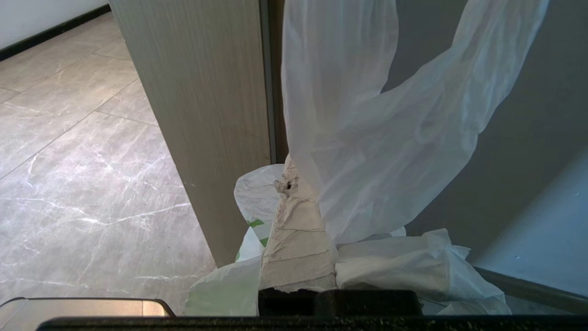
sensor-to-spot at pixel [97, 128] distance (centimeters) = 119
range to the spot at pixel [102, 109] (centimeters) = 128
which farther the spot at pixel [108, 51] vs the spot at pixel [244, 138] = spot at pixel [108, 51]
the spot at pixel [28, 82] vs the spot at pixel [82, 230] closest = spot at pixel [82, 230]
